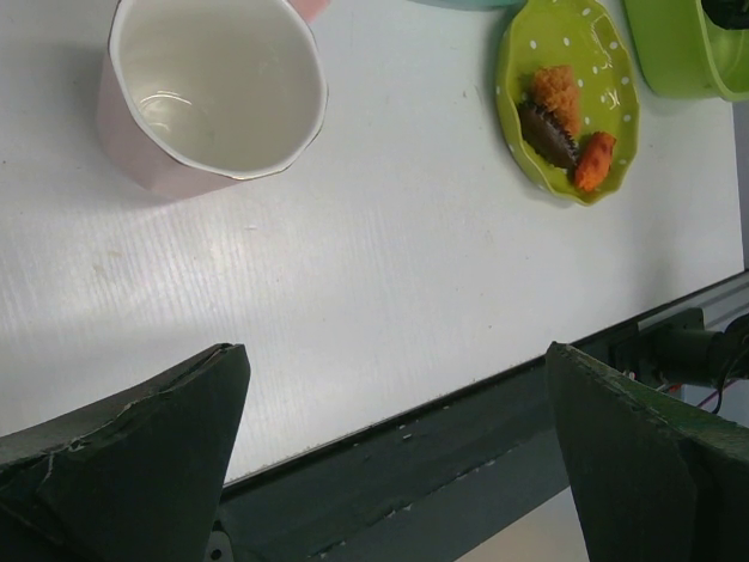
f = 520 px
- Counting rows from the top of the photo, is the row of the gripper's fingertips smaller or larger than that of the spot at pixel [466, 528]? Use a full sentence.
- The row number is smaller for the gripper's fingertips.
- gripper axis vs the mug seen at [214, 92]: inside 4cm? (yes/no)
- No.
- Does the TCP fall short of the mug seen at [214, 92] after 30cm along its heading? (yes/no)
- No.
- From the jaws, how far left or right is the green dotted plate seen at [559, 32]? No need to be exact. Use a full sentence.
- The side-to-side move that centers the gripper on the green dotted plate seen at [559, 32] is 15cm right.
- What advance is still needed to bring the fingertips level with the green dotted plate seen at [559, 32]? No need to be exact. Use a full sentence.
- The gripper's remaining advance to be level with the green dotted plate seen at [559, 32] is 40cm.
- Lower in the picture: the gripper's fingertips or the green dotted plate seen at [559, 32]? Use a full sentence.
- The gripper's fingertips are lower in the picture.
